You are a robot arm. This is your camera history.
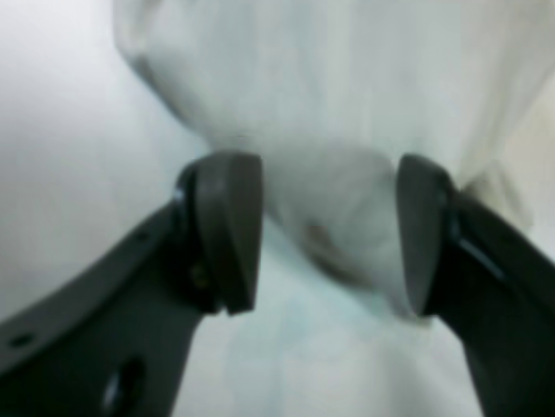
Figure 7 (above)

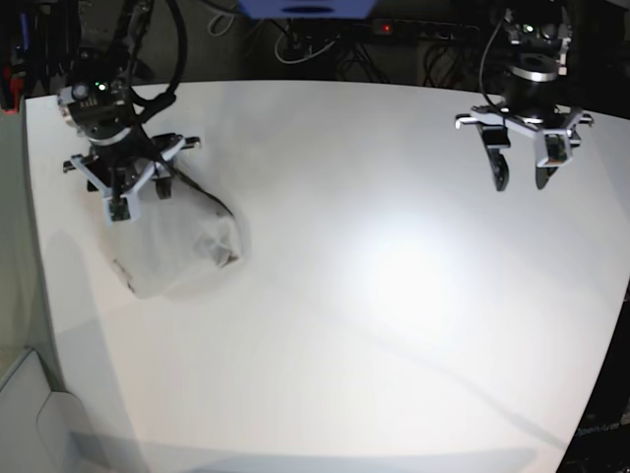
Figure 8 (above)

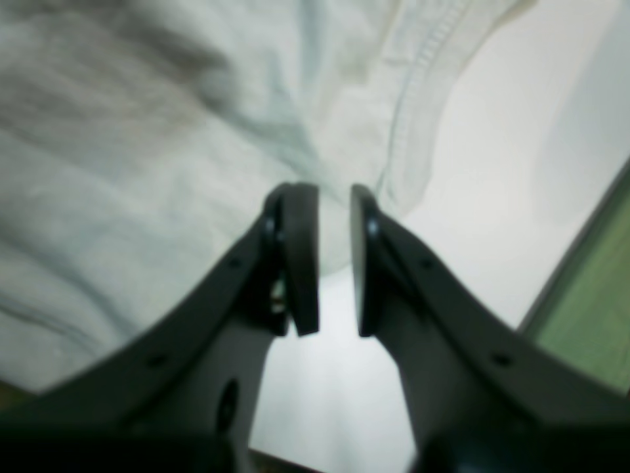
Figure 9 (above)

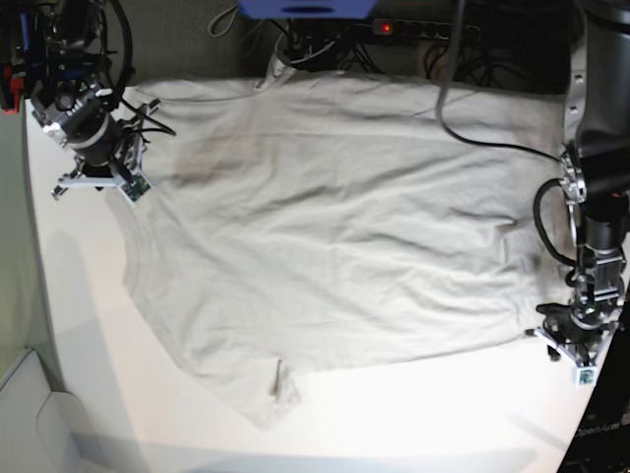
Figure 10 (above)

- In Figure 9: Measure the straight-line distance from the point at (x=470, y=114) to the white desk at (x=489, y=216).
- Looks like 6.5 centimeters.
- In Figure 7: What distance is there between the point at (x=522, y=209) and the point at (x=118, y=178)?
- Estimated: 19.6 centimeters.
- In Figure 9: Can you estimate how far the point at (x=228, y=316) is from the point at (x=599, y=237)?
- Approximately 30.9 centimeters.
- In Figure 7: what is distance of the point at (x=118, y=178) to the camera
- About 18.5 centimeters.
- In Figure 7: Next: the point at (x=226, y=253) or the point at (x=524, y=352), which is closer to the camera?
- The closer one is the point at (x=524, y=352).
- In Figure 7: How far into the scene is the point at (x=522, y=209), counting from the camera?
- 17.8 centimeters or so.
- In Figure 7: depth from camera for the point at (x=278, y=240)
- It's roughly 17.0 centimeters from the lens.
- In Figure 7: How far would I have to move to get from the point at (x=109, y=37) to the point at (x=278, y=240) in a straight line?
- roughly 12.1 centimeters
